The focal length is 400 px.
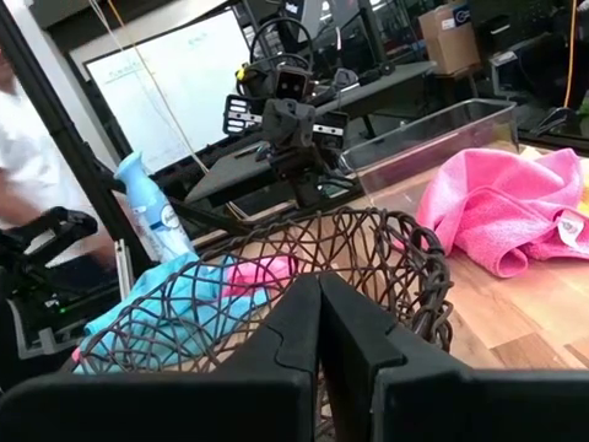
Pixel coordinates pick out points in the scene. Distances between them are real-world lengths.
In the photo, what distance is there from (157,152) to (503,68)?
2691 millimetres

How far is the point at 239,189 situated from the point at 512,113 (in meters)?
0.77

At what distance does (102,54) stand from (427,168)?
141.45 inches

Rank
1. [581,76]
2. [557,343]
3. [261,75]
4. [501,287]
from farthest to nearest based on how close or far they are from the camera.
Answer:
[581,76], [261,75], [501,287], [557,343]

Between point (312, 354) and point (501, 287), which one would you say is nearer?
point (312, 354)

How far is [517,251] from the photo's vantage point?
38.9 cm

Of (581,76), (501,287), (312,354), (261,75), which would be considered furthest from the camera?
(581,76)

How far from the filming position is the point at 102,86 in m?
3.25

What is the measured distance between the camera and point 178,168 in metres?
3.52

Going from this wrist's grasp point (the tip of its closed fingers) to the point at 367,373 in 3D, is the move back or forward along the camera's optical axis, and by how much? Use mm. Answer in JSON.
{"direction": "back", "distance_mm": 46}

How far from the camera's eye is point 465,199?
1.448 feet

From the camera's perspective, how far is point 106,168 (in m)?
0.77

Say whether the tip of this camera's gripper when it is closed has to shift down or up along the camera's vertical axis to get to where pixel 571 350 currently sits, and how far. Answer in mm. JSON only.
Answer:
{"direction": "down", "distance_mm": 74}

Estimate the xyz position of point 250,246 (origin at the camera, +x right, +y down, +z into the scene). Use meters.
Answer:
(-0.087, 0.050, 0.782)

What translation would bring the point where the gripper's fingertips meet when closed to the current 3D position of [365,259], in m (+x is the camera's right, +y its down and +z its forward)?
(0.088, 0.033, 0.431)

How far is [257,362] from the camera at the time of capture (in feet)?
0.20

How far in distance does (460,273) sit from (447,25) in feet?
7.78

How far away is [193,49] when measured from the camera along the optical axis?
334.4 cm

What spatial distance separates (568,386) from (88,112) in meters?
3.83

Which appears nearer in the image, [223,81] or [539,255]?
[539,255]

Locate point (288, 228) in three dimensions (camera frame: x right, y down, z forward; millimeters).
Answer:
(-11, 15, 760)

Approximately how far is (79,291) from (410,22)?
2567 millimetres

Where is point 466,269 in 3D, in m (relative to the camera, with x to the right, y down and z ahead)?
(0.183, 0.052, 0.428)

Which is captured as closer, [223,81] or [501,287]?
[501,287]

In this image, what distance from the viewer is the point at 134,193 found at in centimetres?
63.1

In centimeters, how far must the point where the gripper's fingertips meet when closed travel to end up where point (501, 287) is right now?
33.3

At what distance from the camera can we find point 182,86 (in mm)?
3392
